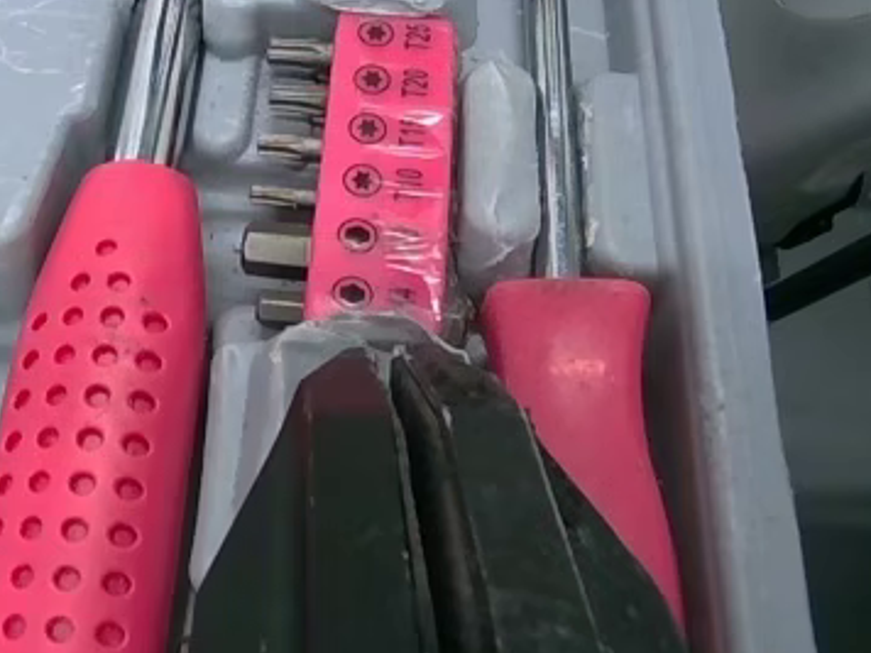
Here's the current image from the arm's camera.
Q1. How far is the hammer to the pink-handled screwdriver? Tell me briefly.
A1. Straight line: 0.047 m.

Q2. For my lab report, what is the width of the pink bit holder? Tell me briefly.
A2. 0.016 m or so.

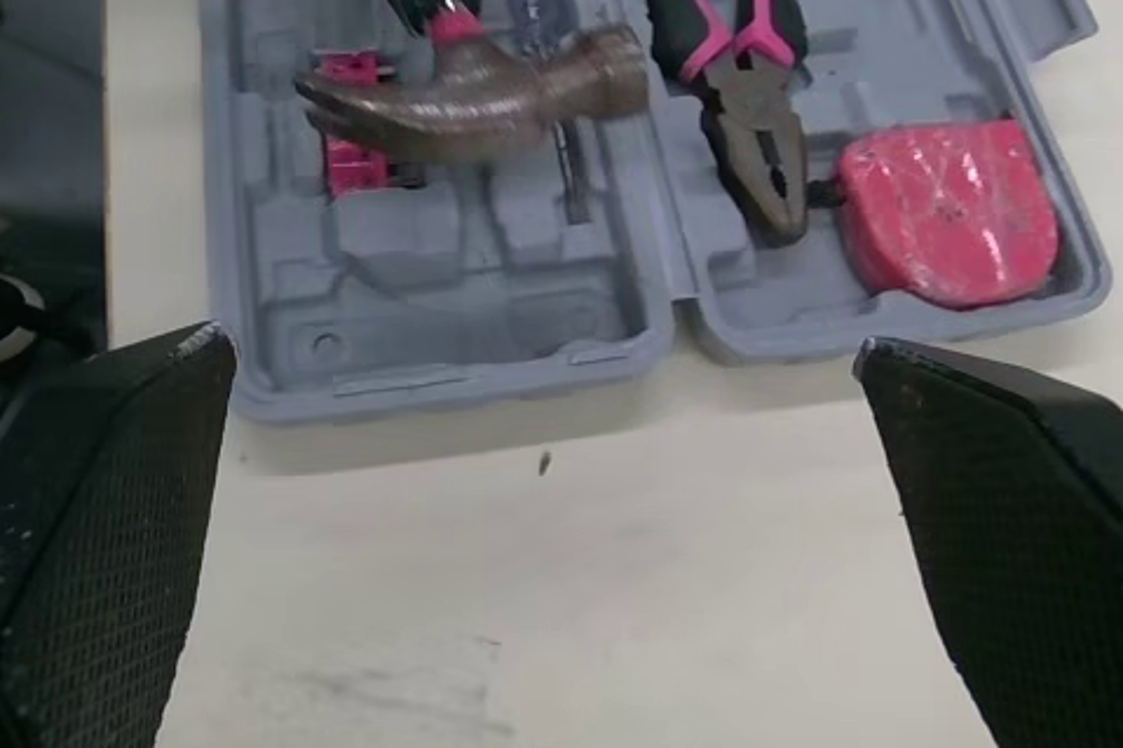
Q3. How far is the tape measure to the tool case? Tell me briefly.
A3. Straight line: 0.154 m.

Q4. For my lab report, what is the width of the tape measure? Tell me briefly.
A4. 0.060 m or so.

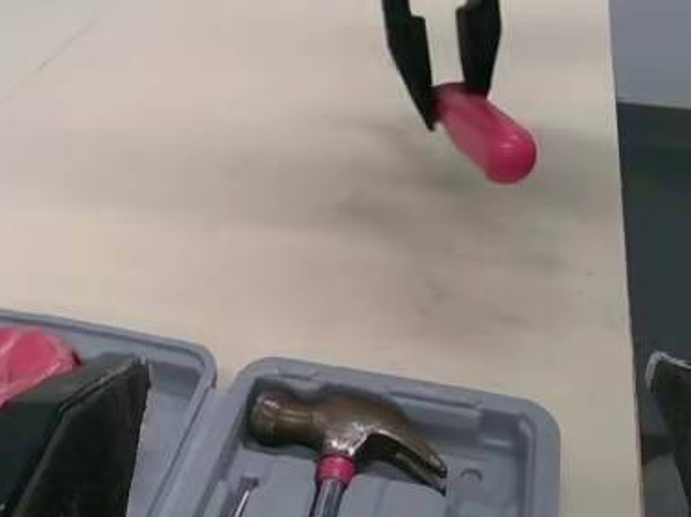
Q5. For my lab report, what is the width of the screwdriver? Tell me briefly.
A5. 0.024 m or so.

